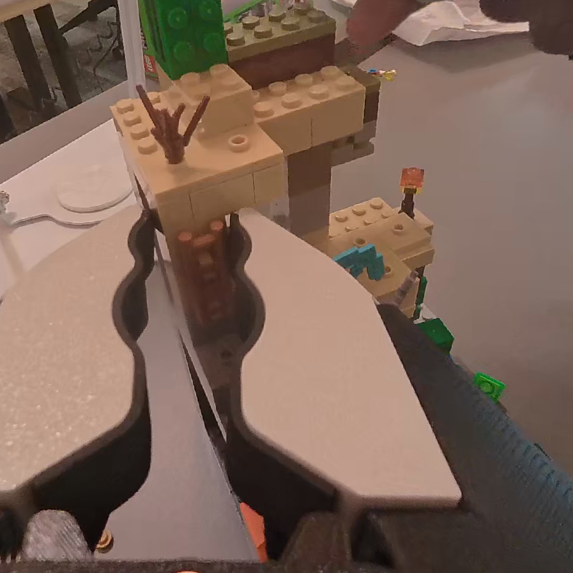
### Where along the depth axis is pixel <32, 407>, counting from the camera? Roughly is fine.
roughly 3 inches

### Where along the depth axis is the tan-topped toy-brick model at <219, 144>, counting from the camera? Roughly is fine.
roughly 5 inches

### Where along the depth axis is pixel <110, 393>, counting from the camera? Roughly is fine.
roughly 3 inches

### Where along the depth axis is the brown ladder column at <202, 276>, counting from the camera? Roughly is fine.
roughly 5 inches

